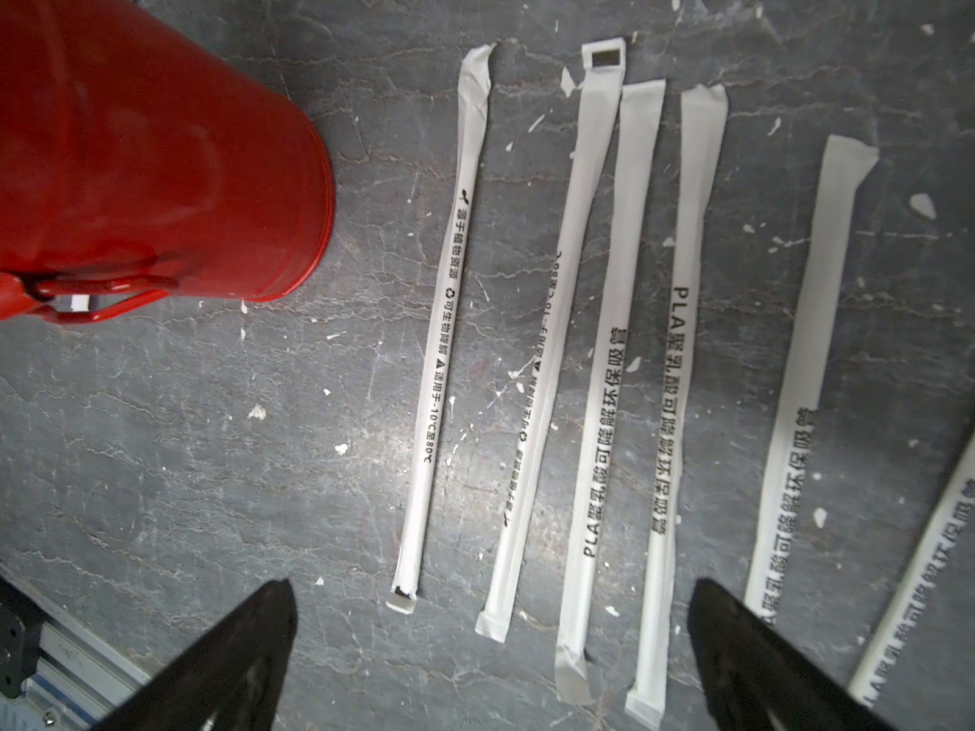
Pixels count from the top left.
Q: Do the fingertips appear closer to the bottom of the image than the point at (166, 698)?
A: no
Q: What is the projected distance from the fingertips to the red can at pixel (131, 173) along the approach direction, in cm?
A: 5.9 centimeters
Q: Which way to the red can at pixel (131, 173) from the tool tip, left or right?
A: left
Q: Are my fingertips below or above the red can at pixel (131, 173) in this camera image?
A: below
